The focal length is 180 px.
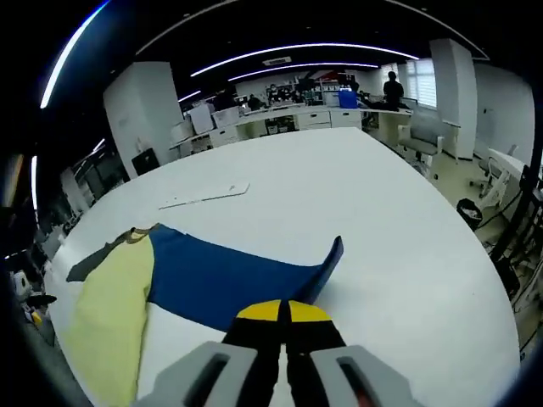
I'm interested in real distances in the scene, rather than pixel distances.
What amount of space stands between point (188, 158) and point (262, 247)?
86.1 centimetres

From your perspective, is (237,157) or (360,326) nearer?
(360,326)

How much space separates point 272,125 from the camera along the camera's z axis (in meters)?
4.35

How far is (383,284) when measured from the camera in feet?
0.59

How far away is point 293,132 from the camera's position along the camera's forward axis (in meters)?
0.81

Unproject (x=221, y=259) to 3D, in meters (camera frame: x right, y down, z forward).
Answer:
(-0.091, 0.066, 0.264)

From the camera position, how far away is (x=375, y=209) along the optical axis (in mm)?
285

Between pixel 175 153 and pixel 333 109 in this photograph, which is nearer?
pixel 333 109

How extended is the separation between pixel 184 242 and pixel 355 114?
7.417 feet

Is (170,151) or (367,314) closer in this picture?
(367,314)

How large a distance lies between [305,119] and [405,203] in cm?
200.1

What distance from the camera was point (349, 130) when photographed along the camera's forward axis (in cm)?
71.9

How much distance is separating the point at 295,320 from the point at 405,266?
0.624 feet

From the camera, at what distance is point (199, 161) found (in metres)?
0.76

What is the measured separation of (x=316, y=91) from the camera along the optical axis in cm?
436.2

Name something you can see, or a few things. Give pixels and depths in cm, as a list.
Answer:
- table [407, 230]: 23.3 cm
- blue sleeve [229, 283]: 22.7 cm
- thin white strip [208, 195]: 45.0 cm

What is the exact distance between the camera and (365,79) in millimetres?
3525

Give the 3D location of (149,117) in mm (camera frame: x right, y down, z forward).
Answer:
(-1959, -1488, 1845)
